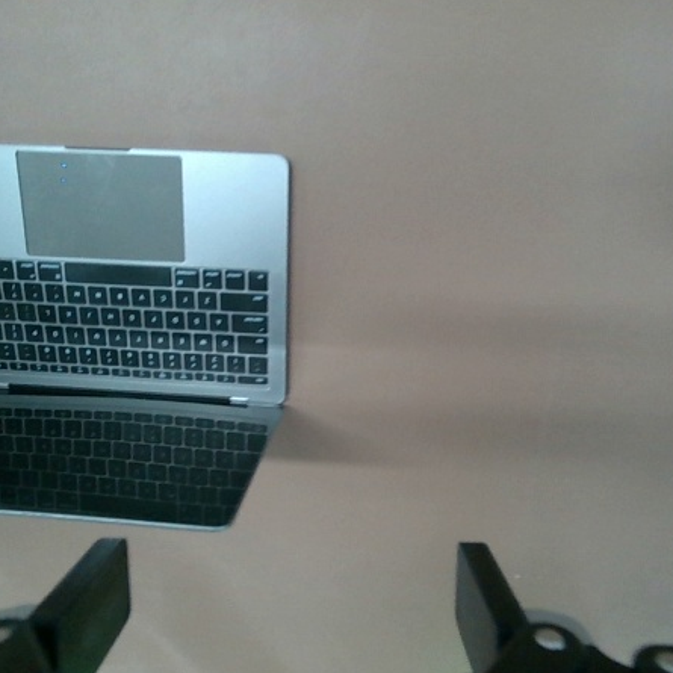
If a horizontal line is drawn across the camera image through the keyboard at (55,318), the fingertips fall below it.
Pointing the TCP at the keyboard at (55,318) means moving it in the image up.
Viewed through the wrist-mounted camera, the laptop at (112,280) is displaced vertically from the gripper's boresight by 7.5 cm up.
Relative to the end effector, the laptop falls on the left.
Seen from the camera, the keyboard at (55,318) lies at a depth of 50.3 cm.
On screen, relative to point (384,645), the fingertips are higher.
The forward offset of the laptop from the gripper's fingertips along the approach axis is 33.8 cm.
